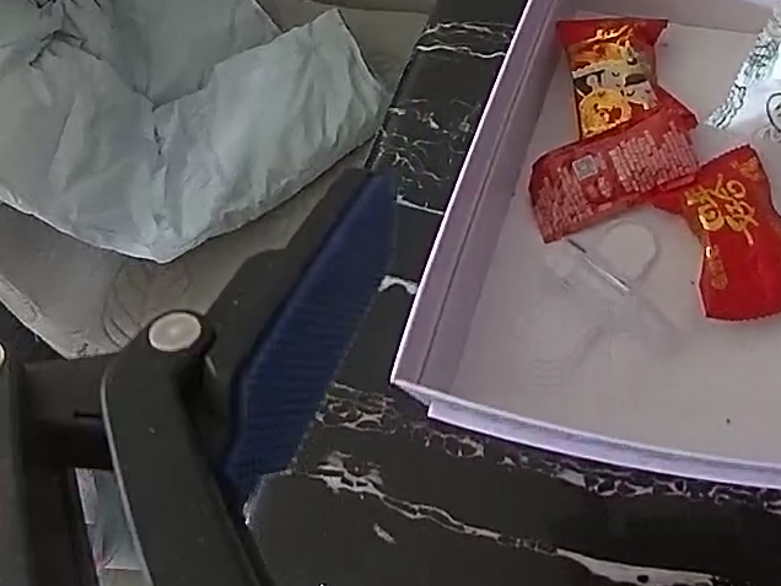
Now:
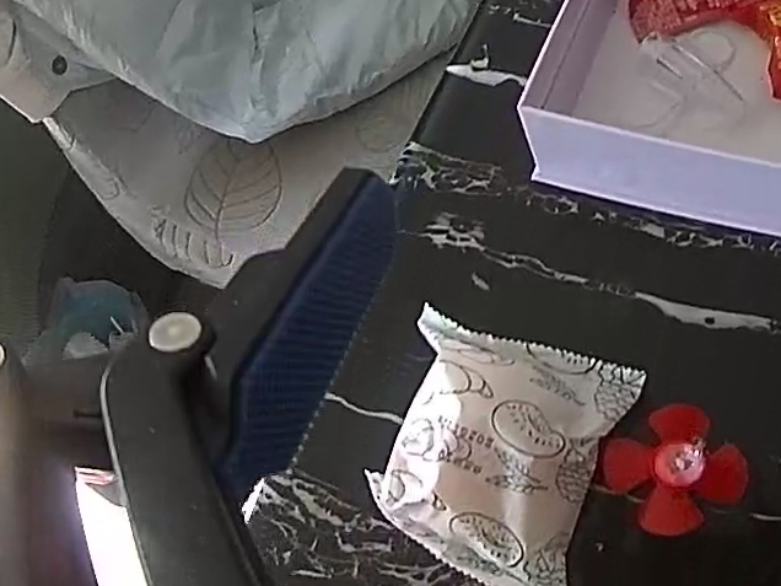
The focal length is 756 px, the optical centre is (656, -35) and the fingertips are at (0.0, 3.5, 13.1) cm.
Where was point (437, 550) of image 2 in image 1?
out of view
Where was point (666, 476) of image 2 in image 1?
out of view
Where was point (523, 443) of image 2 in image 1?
out of view
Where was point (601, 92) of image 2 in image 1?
[499, 311]
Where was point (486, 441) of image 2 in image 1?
out of view
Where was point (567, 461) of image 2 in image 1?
out of view
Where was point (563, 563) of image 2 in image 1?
out of view
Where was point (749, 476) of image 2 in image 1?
out of view
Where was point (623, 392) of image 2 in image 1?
out of view
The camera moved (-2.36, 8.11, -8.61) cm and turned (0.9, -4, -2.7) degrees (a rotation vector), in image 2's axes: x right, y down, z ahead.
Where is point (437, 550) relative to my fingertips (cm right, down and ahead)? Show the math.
Match in image 1: out of view, so can't triangulate
Depth: about 20.5 cm
Right of the camera: about -8.0 cm
Down from the camera: about 21.3 cm
Offset = (right, down, depth) - fingertips = (-8.0, 21.3, 20.5) - (0.0, 3.5, 13.1) = (-8.0, 17.8, 7.4) cm
Would closing now pinch that exact spot? no
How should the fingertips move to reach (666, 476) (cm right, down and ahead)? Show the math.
Match in image 1: out of view, so can't triangulate
Depth: about 22.4 cm
Right of the camera: about 0.4 cm
Down from the camera: about 18.2 cm
Offset = (right, down, depth) - fingertips = (0.4, 18.2, 22.4) - (0.0, 3.5, 13.1) = (0.4, 14.7, 9.3) cm
Would closing now pinch that exact spot? no
